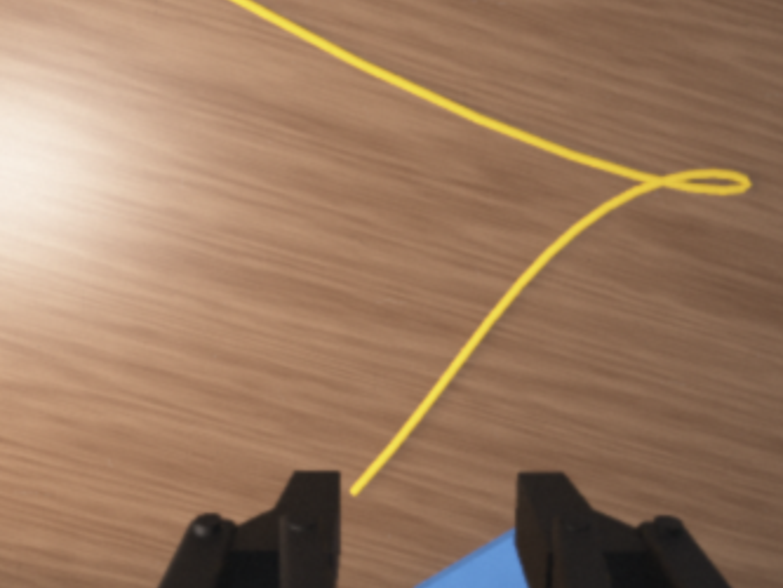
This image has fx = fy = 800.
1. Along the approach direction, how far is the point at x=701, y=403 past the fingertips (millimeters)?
248mm
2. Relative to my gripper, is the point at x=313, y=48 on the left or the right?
Left
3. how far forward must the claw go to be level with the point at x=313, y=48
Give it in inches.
10in
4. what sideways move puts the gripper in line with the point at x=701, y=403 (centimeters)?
Right 16cm
